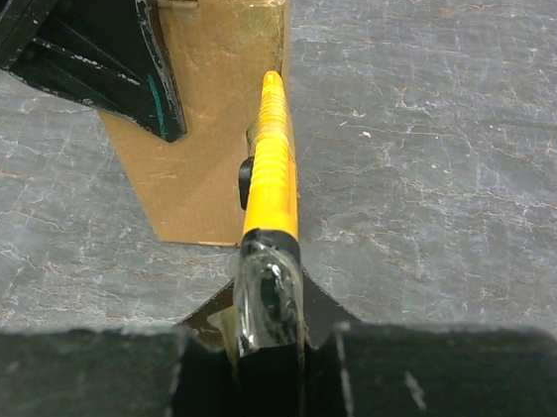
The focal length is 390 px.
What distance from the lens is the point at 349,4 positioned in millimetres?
442

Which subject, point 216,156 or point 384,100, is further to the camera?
point 384,100

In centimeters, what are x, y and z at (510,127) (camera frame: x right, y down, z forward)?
(21.5, -7.5, 35.4)

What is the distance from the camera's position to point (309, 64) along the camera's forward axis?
0.391 meters

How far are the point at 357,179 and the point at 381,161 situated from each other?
2.9 centimetres

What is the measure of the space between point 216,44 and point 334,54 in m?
0.273

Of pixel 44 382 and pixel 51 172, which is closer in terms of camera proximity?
pixel 44 382

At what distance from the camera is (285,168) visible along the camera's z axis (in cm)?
9.1

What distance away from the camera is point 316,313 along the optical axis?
0.089 m

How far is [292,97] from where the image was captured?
0.368m

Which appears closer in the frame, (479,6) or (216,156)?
(216,156)

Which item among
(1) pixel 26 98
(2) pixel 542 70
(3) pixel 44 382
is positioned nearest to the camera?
(3) pixel 44 382

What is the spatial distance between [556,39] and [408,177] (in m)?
0.269

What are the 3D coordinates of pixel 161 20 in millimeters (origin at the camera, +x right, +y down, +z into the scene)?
(-46, -75, 151)

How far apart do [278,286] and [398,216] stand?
25.8cm

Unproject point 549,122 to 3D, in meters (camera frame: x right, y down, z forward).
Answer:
(0.253, -0.081, 0.358)

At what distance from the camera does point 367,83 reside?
0.379m

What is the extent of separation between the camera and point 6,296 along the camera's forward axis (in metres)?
0.271

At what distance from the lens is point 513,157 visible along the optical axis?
337mm

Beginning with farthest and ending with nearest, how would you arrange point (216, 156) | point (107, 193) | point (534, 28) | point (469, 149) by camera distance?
point (534, 28), point (469, 149), point (107, 193), point (216, 156)

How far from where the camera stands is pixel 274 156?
0.094 m

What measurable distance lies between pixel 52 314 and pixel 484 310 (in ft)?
0.986

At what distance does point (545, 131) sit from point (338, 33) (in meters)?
0.226
